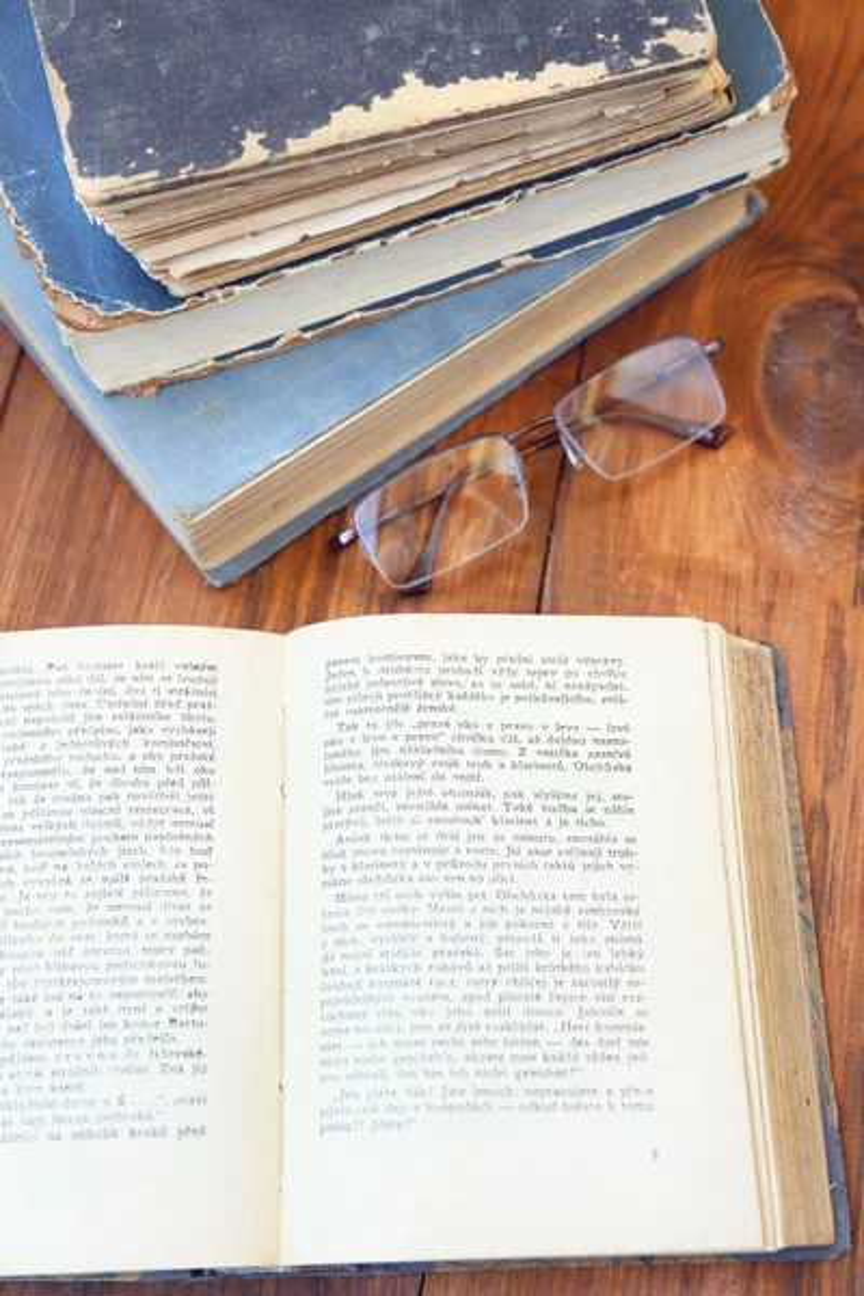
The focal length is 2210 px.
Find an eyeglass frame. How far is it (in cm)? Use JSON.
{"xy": [523, 452], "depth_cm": 68.5}
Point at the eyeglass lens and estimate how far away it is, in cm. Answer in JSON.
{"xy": [443, 510], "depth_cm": 67.9}
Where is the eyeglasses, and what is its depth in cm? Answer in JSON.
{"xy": [495, 476], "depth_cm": 67.8}
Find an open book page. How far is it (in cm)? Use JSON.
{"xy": [508, 947], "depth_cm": 60.8}
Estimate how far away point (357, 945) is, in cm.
60.7
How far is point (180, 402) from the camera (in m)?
0.638
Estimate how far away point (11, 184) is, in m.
0.619
